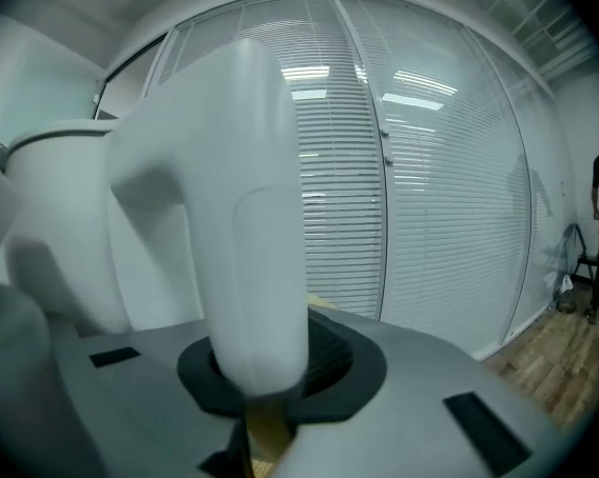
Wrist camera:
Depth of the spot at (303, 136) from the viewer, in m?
0.47 metres
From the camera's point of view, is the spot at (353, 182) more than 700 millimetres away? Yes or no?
no
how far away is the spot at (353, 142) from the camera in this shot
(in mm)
458 millimetres
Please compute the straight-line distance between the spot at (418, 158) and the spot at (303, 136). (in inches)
16 inches
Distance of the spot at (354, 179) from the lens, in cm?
48 centimetres
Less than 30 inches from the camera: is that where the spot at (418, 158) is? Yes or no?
yes
